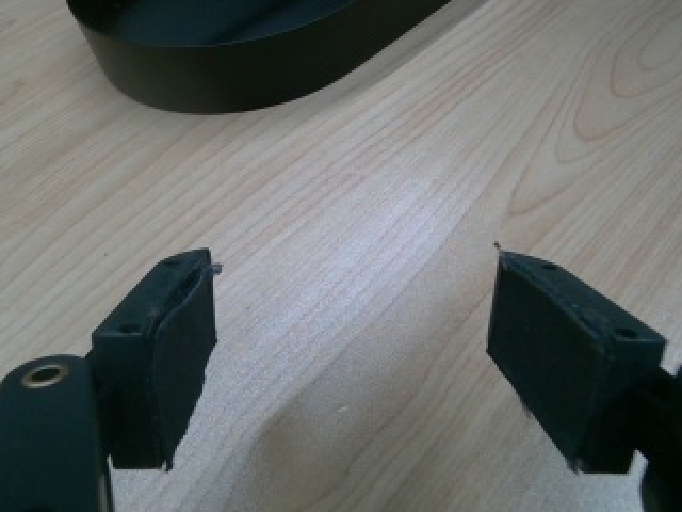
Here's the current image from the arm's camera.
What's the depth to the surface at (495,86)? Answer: 19.4 centimeters from the camera.
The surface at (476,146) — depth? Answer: Somewhere near 17.6 centimeters.
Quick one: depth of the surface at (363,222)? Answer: The surface at (363,222) sits about 15.8 centimeters away.
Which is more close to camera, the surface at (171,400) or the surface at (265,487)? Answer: The surface at (171,400) sits closer.
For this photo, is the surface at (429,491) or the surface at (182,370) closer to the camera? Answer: Closer: the surface at (182,370)
